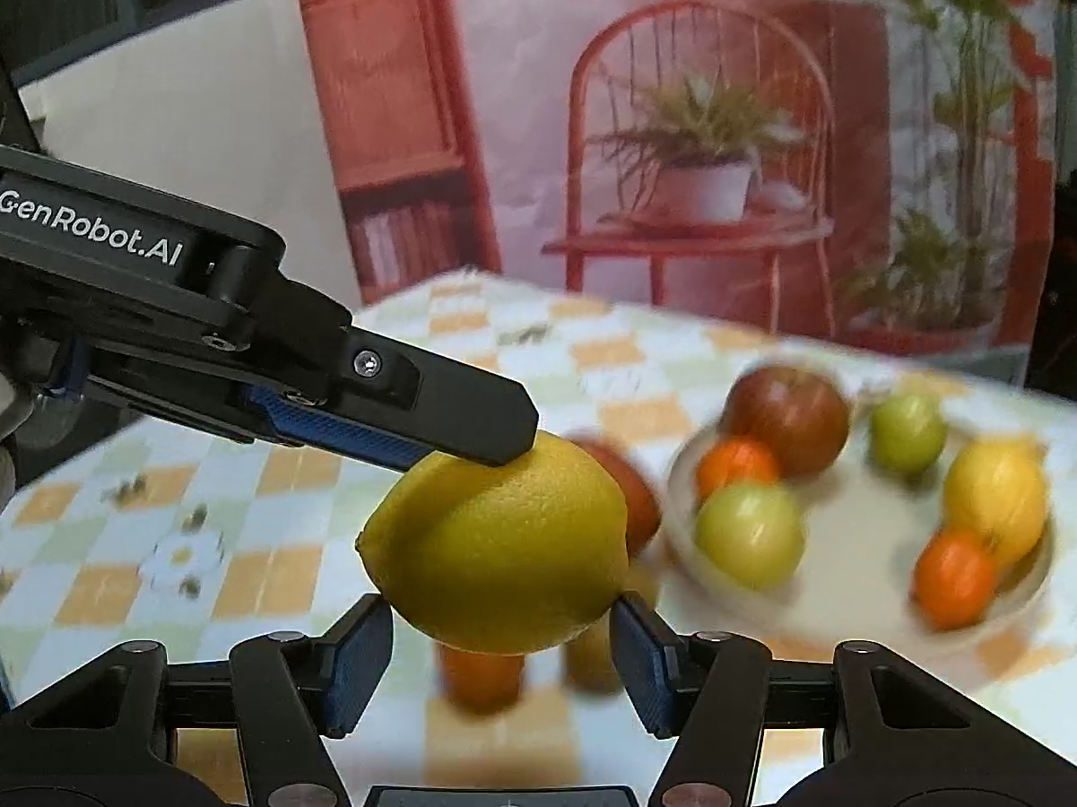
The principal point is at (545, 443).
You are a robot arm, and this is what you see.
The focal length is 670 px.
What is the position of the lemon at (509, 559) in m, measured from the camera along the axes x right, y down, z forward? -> 0.001, 0.021, 0.130
